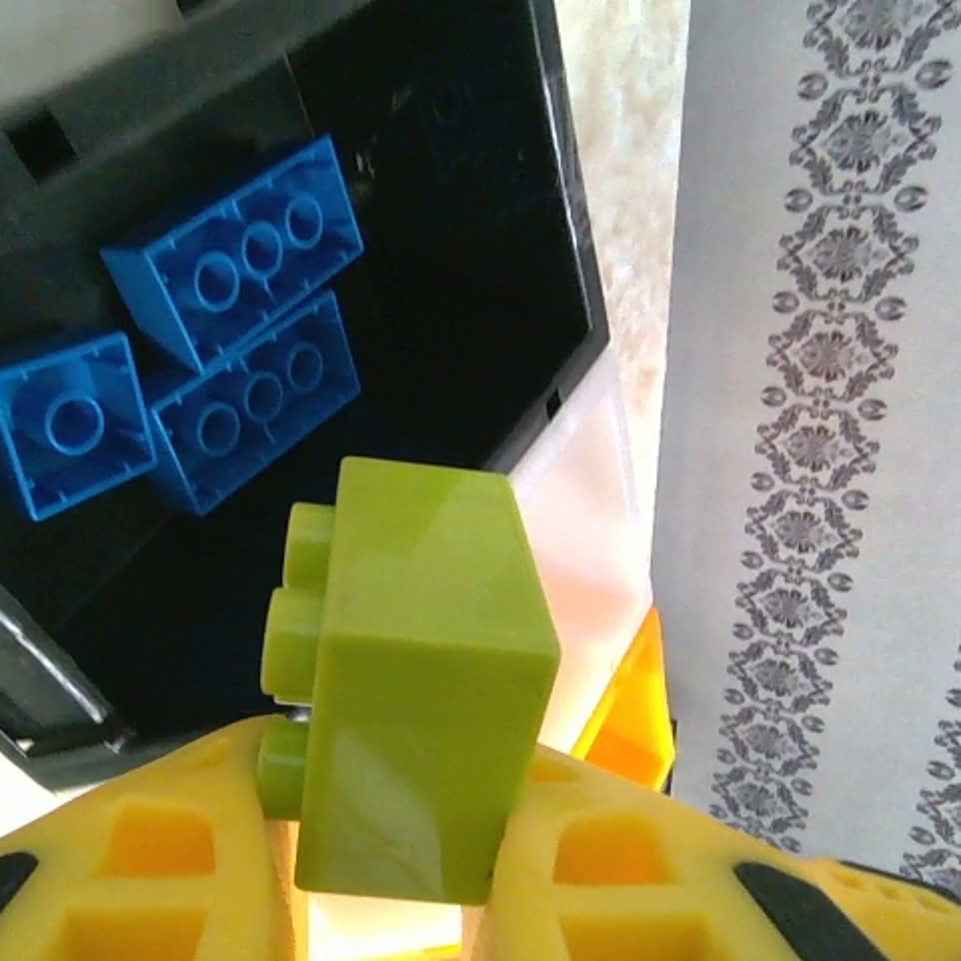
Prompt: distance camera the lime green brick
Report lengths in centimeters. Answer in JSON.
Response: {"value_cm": 6.4}

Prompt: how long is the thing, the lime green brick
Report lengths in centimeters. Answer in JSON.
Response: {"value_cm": 4.3}

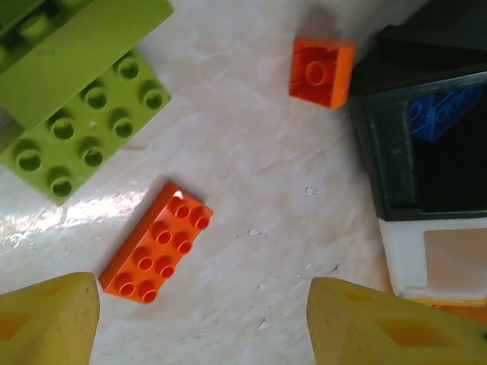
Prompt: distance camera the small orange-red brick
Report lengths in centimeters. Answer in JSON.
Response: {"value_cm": 19.5}

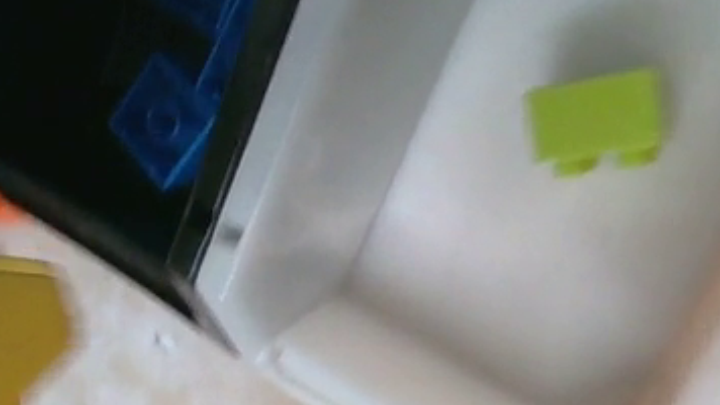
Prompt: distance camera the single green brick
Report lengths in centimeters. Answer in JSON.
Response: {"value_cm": 19.8}

